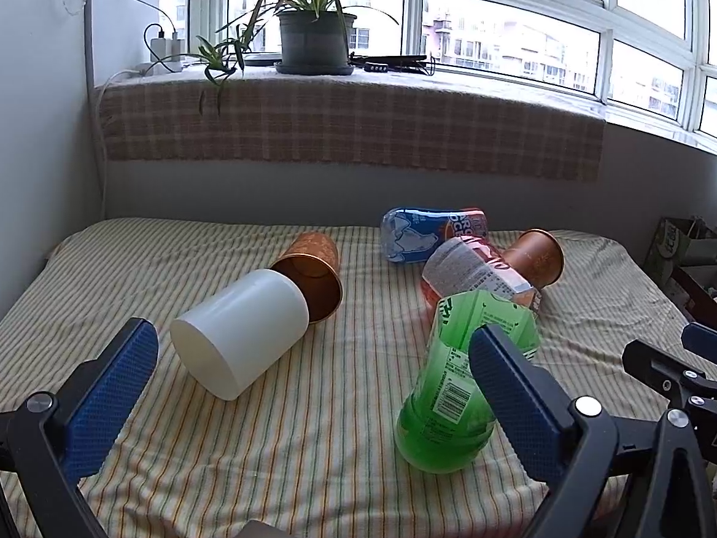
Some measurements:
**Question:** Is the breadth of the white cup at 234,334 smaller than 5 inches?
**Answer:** Yes

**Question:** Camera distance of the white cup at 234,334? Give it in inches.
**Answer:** About 9.6 inches

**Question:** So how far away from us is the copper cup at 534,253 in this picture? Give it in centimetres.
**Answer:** About 35.0 centimetres

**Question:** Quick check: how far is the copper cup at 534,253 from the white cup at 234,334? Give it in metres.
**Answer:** About 0.311 metres

